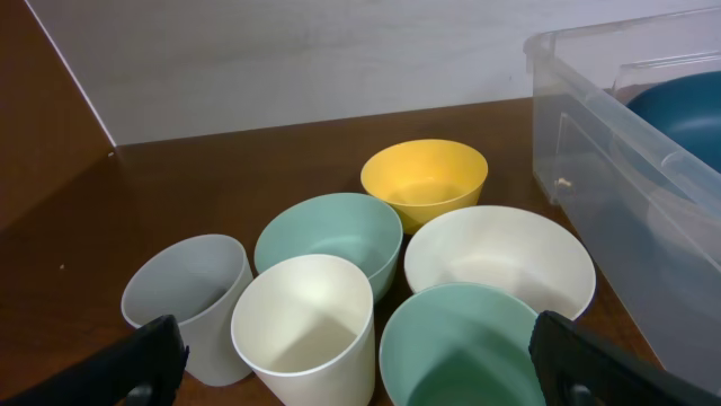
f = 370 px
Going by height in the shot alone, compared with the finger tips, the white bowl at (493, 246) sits higher.
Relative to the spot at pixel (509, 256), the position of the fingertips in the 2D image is lower.
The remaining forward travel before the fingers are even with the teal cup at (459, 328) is 8.0 centimetres.
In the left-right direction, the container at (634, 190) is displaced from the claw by 15.6 centimetres to the right.
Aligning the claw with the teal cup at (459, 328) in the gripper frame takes 5.4 centimetres to the right and 7.9 centimetres down.
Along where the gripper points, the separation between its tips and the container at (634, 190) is 11.8 centimetres.
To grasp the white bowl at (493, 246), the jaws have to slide right.
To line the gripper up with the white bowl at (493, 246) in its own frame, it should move 10.7 centimetres to the right and 8.8 centimetres down.
